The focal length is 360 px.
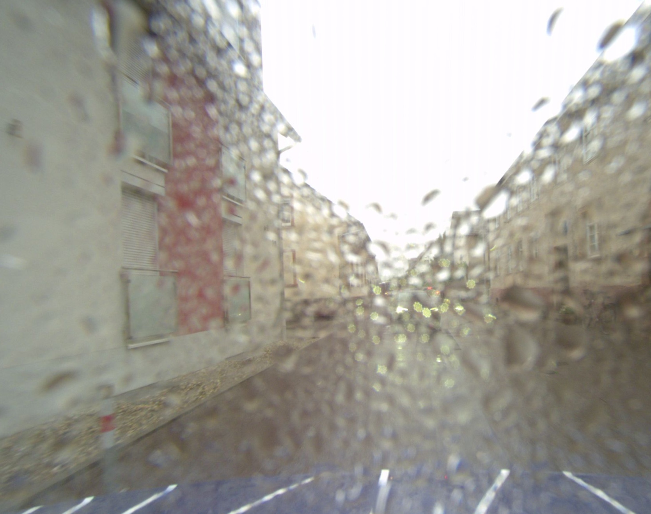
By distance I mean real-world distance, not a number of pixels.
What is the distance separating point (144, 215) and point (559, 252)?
1328 cm

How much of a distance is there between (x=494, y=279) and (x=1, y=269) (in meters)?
23.0

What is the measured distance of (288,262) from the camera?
1999 centimetres

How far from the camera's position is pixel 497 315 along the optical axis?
15.4 metres

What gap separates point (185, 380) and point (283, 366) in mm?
1841

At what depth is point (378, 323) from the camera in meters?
15.7

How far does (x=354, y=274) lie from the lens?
21.6 metres

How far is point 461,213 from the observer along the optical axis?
3730 cm

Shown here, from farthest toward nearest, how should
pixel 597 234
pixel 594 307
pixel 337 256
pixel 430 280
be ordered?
pixel 430 280, pixel 337 256, pixel 597 234, pixel 594 307

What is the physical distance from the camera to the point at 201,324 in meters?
7.34

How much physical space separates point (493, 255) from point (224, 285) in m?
19.2

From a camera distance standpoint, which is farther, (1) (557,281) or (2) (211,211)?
(1) (557,281)

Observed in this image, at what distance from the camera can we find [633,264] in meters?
7.53

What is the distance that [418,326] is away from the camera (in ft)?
44.5

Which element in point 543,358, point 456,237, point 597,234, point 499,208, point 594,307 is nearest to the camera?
point 543,358

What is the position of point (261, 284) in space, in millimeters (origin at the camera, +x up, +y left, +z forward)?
(-774, 1616, 9901)

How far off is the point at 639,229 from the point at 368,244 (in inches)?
773

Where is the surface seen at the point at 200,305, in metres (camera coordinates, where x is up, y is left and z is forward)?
(-0.97, 2.35, 7.39)

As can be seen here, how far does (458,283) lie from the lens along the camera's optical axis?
3693 centimetres

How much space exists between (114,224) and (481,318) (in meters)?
13.9

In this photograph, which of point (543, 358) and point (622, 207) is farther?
point (622, 207)

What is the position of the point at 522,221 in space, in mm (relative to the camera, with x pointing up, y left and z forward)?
(1768, -9605, 16171)

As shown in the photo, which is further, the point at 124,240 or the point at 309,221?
the point at 309,221
